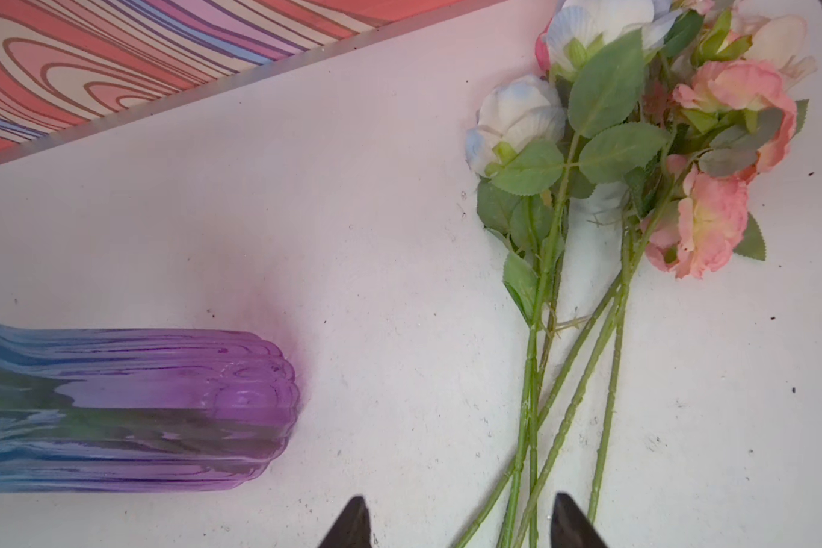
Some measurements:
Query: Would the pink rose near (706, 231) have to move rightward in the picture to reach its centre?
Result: no
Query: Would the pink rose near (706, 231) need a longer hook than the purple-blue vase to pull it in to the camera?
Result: yes
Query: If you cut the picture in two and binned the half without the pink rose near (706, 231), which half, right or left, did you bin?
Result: left
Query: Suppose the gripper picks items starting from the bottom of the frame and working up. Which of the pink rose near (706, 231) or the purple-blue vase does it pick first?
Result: the purple-blue vase
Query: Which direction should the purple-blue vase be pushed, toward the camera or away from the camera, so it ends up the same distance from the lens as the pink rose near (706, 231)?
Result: away from the camera
